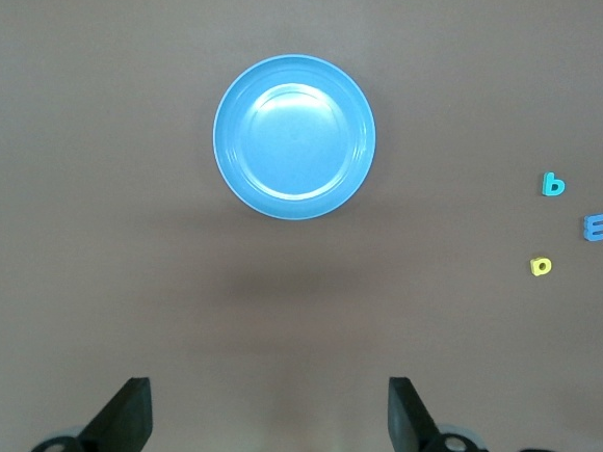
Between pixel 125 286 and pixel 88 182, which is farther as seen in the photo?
pixel 125 286

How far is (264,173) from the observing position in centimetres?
51.7

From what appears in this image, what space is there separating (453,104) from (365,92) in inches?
4.43

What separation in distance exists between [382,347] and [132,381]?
0.49 metres

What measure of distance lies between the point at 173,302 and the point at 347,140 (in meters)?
0.33

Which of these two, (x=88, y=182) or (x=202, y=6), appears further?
(x=88, y=182)

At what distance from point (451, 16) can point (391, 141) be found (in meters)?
0.16

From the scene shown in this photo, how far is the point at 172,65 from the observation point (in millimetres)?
487

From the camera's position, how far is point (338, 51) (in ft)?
1.60

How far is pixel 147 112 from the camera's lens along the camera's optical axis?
49.9 centimetres

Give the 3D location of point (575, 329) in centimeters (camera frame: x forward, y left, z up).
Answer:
(59.3, -40.5, -15.4)

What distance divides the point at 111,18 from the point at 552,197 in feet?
1.97

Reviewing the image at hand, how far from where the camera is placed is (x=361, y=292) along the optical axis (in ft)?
1.86

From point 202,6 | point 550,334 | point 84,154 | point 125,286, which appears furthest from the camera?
point 550,334

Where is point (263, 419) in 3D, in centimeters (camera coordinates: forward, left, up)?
(61.5, 5.9, -29.9)

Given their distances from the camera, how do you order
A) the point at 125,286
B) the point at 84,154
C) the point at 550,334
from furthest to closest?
the point at 550,334 > the point at 125,286 > the point at 84,154

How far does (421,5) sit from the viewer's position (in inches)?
18.87

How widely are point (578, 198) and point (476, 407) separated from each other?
1.128 feet

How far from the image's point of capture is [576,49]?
0.50 metres

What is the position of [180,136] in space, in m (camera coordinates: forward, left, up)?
(0.508, 0.153, 0.113)

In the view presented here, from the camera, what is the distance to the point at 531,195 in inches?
21.28

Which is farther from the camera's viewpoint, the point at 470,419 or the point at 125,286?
the point at 470,419

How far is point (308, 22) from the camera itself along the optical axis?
0.48 m
